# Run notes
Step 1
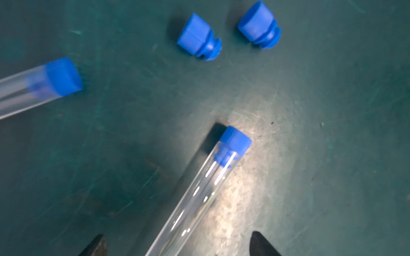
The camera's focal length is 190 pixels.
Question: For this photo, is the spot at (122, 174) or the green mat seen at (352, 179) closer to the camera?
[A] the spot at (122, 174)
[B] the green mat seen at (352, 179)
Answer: [A] the spot at (122, 174)

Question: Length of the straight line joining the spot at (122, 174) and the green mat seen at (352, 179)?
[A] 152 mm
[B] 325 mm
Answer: [A] 152 mm

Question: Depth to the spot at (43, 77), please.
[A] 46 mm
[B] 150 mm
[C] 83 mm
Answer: [C] 83 mm

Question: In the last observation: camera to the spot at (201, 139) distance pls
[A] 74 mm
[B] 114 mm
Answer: [B] 114 mm

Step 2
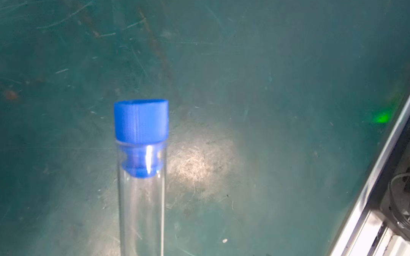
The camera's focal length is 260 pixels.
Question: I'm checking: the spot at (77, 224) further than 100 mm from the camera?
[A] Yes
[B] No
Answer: [A] Yes

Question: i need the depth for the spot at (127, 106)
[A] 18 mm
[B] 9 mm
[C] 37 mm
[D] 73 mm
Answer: [D] 73 mm

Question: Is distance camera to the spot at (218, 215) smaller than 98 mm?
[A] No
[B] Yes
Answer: [A] No

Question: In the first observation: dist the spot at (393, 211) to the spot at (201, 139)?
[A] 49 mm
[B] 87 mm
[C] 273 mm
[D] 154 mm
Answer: [D] 154 mm

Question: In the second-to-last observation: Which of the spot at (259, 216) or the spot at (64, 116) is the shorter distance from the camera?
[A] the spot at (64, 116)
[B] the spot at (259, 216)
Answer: [A] the spot at (64, 116)

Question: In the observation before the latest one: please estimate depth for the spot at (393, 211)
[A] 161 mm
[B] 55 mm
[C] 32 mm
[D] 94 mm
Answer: [A] 161 mm

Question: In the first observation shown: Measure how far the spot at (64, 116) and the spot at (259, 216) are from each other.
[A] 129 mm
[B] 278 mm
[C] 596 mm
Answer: [A] 129 mm

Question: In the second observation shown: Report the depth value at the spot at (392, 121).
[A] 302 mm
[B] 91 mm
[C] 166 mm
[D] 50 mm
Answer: [A] 302 mm

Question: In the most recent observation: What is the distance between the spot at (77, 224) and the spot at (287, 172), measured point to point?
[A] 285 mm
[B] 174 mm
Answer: [B] 174 mm

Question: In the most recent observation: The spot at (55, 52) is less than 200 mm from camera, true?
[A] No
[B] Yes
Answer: [B] Yes

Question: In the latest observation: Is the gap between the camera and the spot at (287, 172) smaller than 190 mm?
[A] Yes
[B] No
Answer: [B] No

